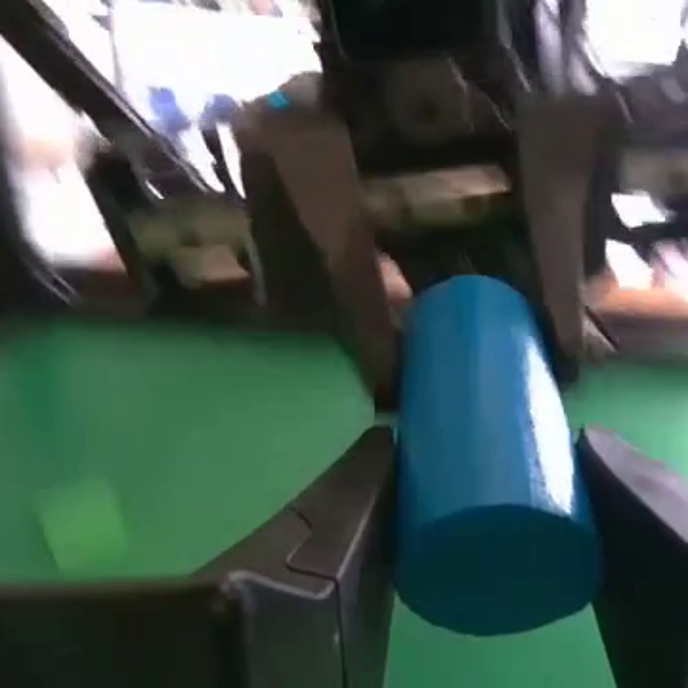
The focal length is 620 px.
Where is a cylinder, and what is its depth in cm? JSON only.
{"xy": [499, 564], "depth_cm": 8.2}
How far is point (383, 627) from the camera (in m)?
0.084
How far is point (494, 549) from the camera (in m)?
0.080
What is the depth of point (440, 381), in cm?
9.9
